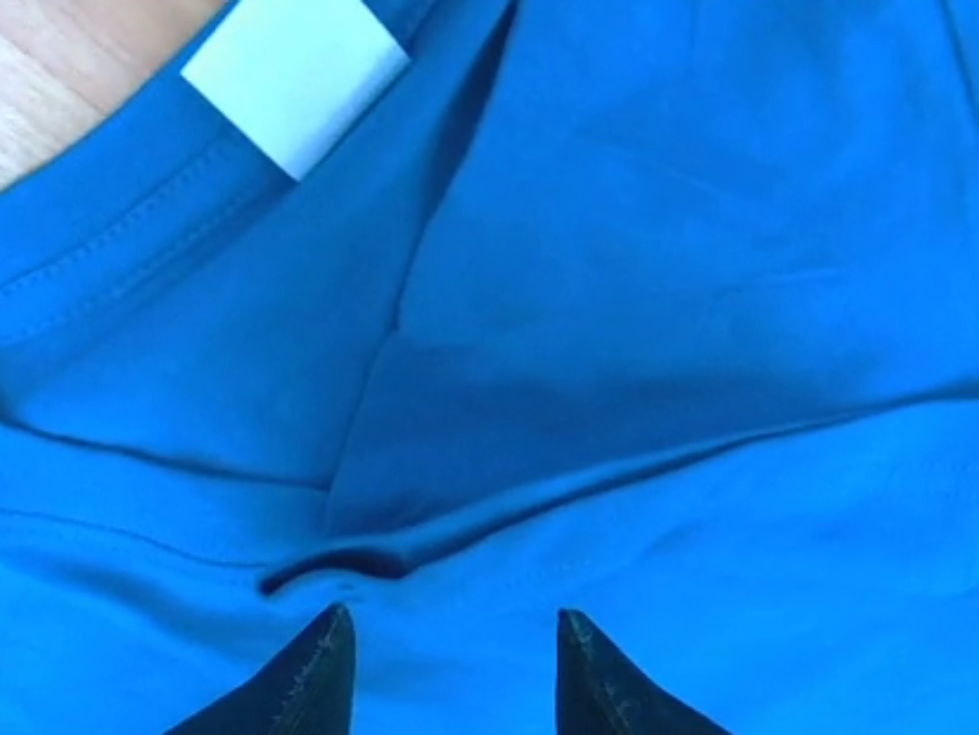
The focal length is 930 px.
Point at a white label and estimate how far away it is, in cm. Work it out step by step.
Position in the image: (297, 58)
Opposite edges: (238, 3), (361, 114)
Span in pixels = sqrt((361 - 238)^2 + (114 - 3)^2) = 166 px
Actual span ≈ 2.3 cm
Distance = focal length * actual span / span in pixels = 930 * 2.3 / 166 = 12.9 cm
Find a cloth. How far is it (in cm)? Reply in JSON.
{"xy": [736, 307], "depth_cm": 17.9}
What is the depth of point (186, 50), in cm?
13.5
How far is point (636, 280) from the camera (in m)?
0.171
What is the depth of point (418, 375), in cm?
17.2
